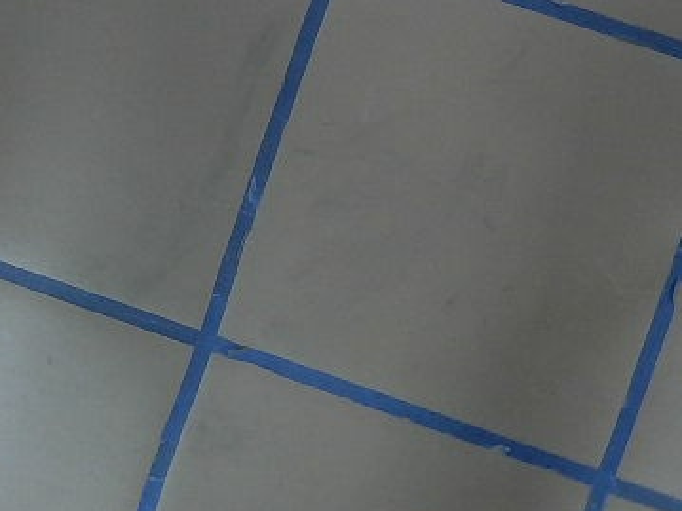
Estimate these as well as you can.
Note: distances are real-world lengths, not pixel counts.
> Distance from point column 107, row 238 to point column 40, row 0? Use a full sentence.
Point column 107, row 238 lies at a distance from point column 40, row 0 of about 5.6 inches.
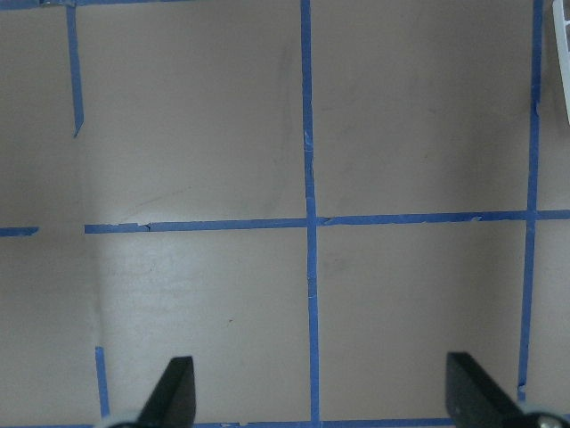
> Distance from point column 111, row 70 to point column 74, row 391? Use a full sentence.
Point column 111, row 70 lies at a distance from point column 74, row 391 of about 14.5 inches.
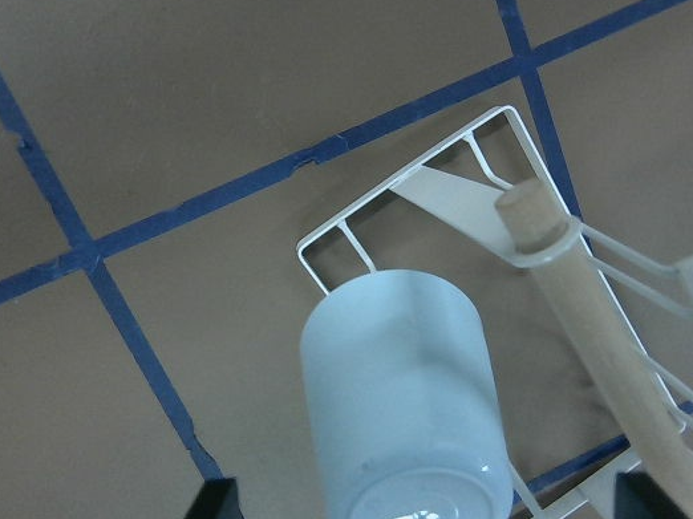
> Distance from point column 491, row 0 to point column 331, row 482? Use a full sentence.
Point column 491, row 0 lies at a distance from point column 331, row 482 of about 9.6 inches.
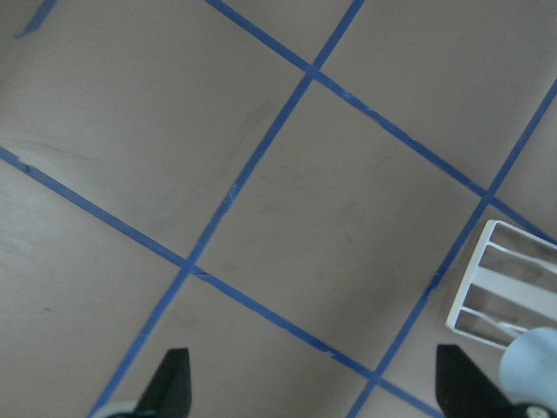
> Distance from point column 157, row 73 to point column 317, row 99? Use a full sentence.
Point column 157, row 73 lies at a distance from point column 317, row 99 of about 6.4 inches.
